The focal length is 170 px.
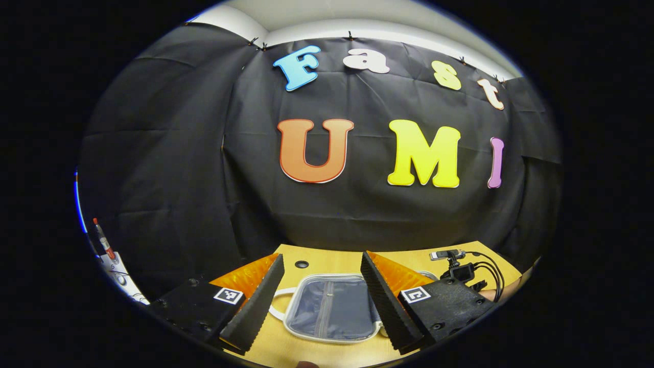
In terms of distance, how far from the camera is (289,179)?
1.969 feet

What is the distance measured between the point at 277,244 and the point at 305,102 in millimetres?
704

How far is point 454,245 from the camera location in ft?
1.850

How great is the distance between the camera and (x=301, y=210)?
1.993ft

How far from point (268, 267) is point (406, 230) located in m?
0.615

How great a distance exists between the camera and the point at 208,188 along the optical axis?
50.2 centimetres

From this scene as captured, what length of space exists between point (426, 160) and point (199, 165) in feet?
2.817

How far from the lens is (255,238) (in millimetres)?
643

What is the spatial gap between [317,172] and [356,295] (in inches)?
18.39

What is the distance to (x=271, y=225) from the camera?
2.100 feet

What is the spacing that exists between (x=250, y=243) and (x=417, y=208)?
2.406ft

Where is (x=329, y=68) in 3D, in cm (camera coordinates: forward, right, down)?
(54.5, 1.3, -59.6)

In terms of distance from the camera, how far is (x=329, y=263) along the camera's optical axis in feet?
1.714

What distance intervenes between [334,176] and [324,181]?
0.146 ft

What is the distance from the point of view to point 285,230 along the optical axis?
0.637 metres

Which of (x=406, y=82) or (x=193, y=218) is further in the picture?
(x=406, y=82)

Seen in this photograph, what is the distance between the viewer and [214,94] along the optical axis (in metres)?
0.451

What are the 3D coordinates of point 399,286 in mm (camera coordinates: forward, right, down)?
(76, 46, 72)

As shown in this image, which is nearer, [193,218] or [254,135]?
[193,218]

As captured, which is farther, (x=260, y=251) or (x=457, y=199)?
(x=260, y=251)

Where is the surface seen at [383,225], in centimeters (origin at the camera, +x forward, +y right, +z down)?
(58.5, 22.4, 17.3)
